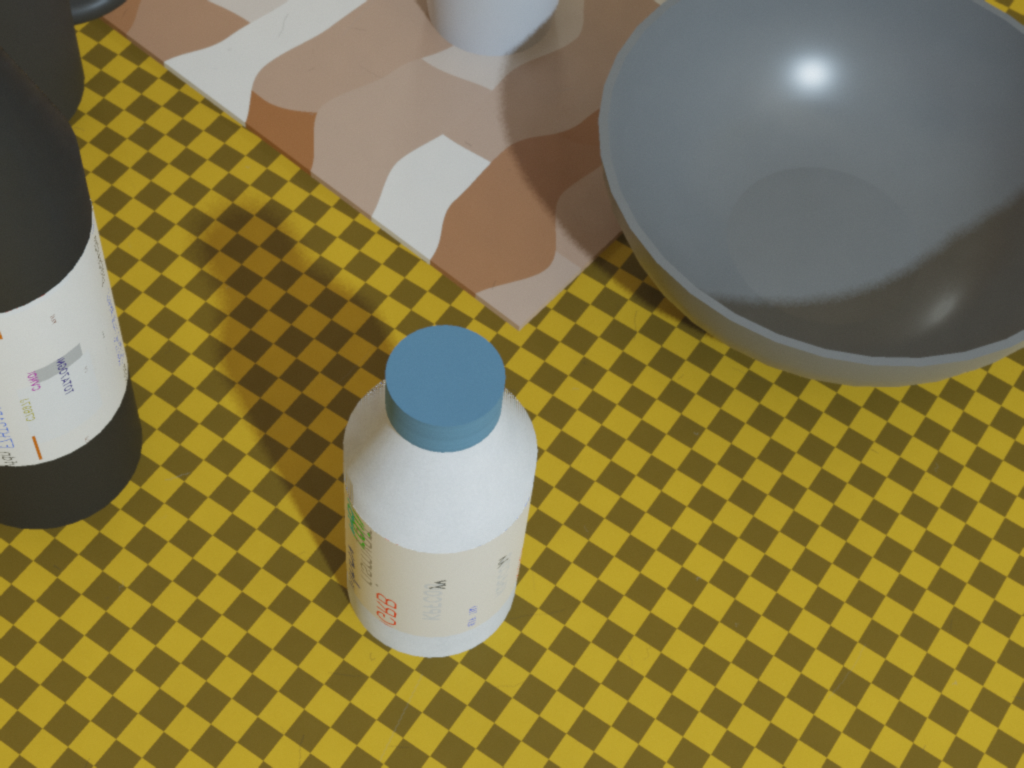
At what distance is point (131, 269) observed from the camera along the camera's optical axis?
57.7 centimetres

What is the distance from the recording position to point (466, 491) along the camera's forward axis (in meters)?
0.436

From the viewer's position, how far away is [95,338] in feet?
1.530

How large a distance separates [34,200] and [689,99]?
0.268 m

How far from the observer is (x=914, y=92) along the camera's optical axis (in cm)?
61.2

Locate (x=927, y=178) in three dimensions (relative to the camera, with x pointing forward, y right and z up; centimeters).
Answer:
(61.0, 14.9, 7.4)

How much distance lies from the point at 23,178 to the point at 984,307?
12.72 inches

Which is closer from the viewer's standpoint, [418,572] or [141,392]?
[418,572]

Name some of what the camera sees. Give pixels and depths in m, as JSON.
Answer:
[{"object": "bowl", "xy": [828, 180], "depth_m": 0.610}]

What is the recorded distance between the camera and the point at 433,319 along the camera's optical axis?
57.5 cm

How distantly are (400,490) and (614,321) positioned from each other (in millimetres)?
164

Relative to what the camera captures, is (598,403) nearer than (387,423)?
No

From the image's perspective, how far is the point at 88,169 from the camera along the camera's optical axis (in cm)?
59.8

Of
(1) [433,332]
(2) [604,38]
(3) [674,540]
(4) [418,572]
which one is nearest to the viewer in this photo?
(1) [433,332]

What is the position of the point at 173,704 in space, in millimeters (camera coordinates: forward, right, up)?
(496, -99, -94)

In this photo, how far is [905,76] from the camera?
61.2 cm

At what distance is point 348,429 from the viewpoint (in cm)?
45.3

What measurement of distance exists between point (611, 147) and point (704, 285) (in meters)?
0.058
